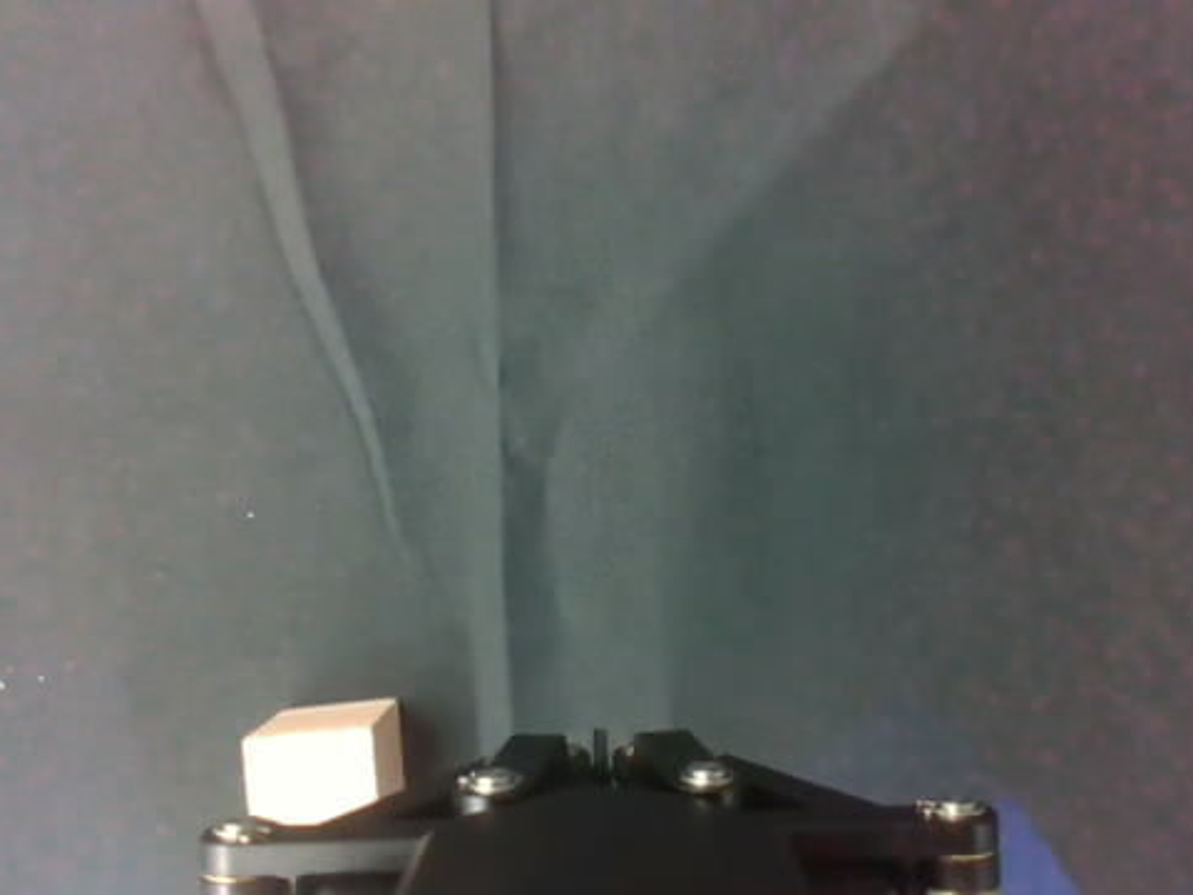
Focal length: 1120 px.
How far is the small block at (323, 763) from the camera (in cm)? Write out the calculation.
Real size ~ 3.6 cm
Edge pixels: (245, 773), (401, 755)
Apparent size = sqrt((401 - 245)**2 + (773 - 755)**2) = 157 px
Depth = focal length * real size / apparent size = 1120 * 3.6 / 157 = 25.7 cm
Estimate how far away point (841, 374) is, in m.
0.28
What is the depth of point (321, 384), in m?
0.29
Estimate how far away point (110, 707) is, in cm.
28.7
